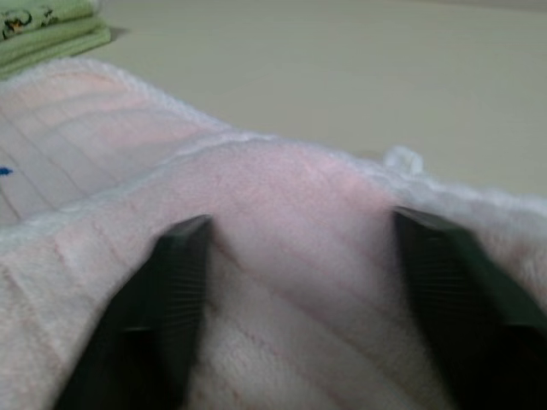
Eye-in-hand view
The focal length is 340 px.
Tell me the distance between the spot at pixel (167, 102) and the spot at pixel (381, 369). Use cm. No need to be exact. 17 cm.
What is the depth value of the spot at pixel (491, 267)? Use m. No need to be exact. 0.07 m.
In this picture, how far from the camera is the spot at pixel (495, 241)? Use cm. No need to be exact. 8 cm.
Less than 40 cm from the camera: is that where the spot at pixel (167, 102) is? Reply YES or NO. YES.
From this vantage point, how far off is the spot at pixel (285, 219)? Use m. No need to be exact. 0.10 m.
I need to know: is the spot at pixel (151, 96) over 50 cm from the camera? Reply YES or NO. NO.
